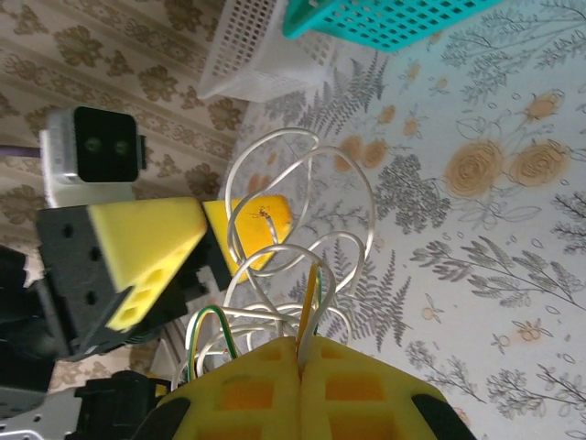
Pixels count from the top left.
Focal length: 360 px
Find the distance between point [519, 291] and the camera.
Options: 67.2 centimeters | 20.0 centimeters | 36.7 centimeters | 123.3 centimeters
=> 20.0 centimeters
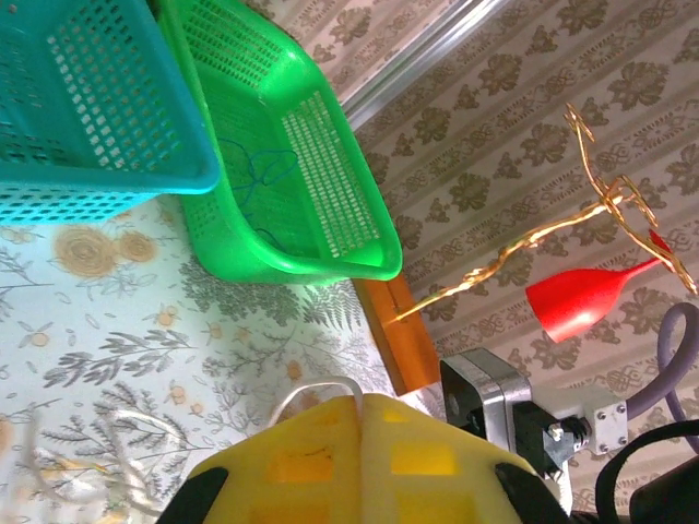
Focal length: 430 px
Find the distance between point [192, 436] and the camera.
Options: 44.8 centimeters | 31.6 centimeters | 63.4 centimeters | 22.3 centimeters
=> 31.6 centimeters
